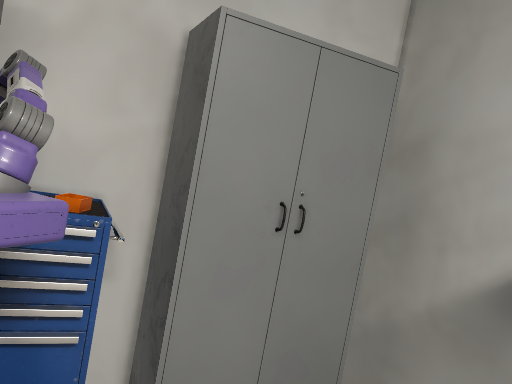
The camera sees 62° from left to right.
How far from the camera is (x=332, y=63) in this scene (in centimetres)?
179.1

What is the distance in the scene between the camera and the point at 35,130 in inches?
40.78

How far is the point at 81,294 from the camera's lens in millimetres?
1478

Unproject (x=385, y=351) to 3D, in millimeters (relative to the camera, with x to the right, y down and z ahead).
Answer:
(693, 853, 2276)

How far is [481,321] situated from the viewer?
1810 millimetres

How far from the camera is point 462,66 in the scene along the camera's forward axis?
2087mm

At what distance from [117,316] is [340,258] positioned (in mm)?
1085

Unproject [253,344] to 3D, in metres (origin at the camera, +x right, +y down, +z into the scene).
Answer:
(-0.011, 0.649, 1.809)

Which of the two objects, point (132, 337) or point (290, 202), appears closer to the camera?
point (290, 202)

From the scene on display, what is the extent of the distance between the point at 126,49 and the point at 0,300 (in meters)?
1.134

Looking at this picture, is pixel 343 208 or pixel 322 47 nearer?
pixel 322 47

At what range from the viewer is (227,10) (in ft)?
5.183

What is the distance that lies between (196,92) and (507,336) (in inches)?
62.38

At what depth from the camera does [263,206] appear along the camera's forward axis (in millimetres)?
1745

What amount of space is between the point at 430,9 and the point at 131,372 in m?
2.453

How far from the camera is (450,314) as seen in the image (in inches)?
76.79

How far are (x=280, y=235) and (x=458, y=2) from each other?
4.995ft

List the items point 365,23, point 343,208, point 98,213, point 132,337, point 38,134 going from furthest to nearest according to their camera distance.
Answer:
point 365,23
point 132,337
point 343,208
point 98,213
point 38,134

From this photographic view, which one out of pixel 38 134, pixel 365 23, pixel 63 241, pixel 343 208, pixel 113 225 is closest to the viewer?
pixel 38 134

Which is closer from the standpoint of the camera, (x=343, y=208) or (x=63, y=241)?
(x=63, y=241)

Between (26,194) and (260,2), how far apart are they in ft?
5.115

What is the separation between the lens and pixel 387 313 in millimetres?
2301

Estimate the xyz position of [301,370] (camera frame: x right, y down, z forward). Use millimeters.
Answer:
(206, 810, 1929)
